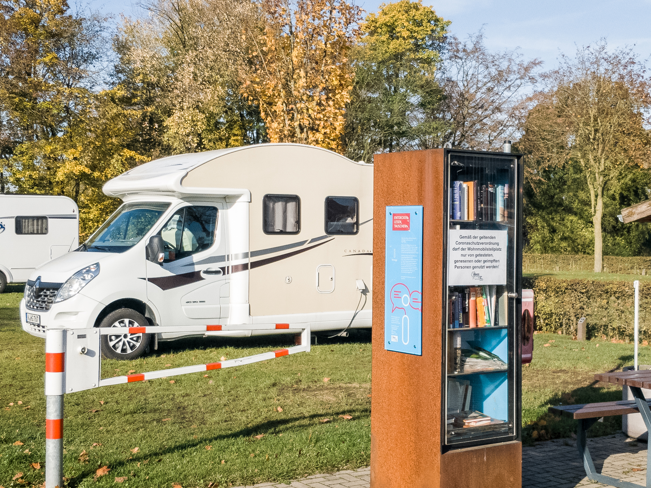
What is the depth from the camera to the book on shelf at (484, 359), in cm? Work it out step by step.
Edge pixels: (455, 365), (507, 364)
True size across the view ~ 29.3 cm
Size in pixels = sqrt((507 - 455)**2 + (365 - 364)**2) = 52 px
Focal length ~ 910 px
Depth = focal length * true size / size in pixels = 910 * 29.3 / 52 = 512.8 cm
